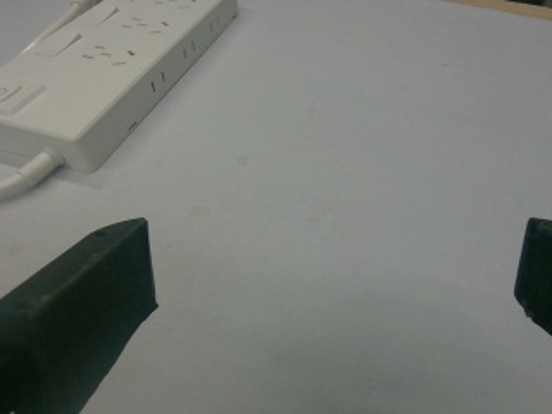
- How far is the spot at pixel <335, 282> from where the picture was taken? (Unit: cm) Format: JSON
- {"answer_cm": 16.8}
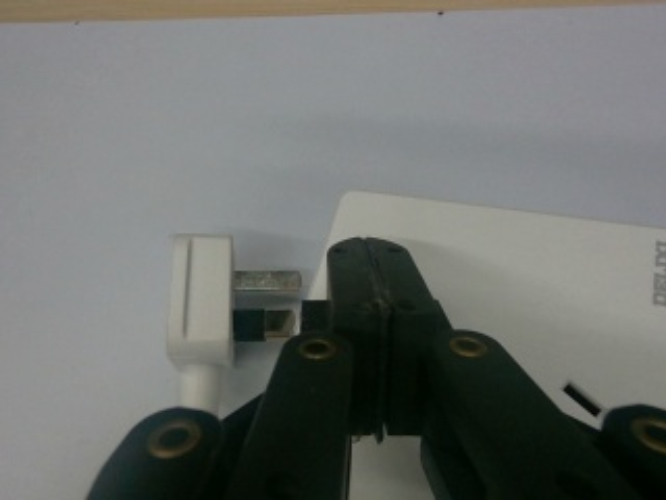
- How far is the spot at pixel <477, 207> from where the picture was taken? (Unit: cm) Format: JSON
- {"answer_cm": 11.4}
